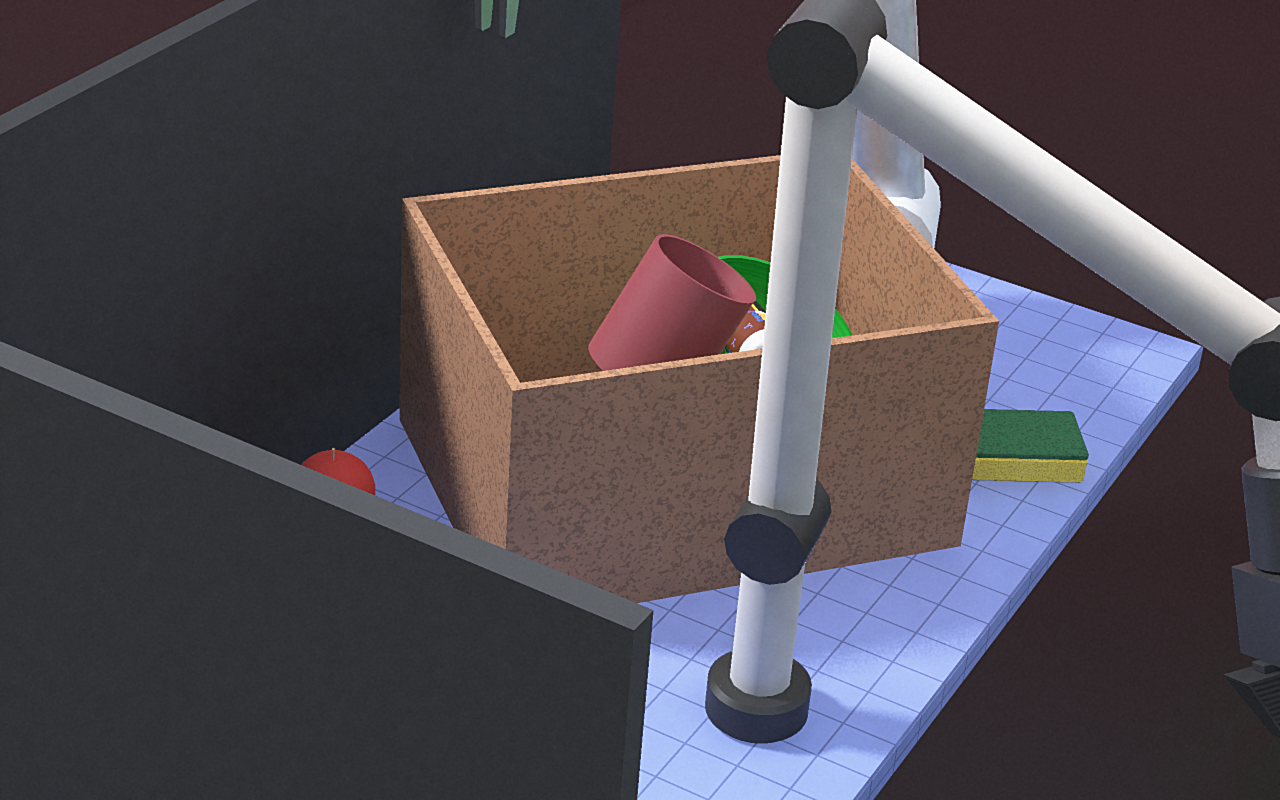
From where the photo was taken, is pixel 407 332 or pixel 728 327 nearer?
pixel 728 327

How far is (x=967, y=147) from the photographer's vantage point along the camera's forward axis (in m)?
1.520

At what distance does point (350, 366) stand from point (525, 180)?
0.306 metres

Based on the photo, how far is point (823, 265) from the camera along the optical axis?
5.198ft

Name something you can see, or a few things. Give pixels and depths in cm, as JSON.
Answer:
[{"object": "mug", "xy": [672, 308], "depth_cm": 183.8}]

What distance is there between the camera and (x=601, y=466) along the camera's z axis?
1.832m

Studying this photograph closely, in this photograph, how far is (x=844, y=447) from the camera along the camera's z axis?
1908 mm

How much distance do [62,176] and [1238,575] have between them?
0.892m

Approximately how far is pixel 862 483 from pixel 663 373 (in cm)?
22.5

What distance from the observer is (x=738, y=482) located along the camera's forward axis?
1.889 m

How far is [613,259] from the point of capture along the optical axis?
209.3cm

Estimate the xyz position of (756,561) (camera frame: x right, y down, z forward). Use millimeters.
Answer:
(82, 114, 1705)

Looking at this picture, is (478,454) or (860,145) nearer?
(478,454)

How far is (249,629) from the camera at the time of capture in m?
1.384

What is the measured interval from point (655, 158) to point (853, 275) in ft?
6.201

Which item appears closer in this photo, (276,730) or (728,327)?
(276,730)

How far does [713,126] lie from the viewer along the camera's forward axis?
4.093m

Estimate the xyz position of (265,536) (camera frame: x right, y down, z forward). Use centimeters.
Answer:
(-20.8, 7.6, 133.9)
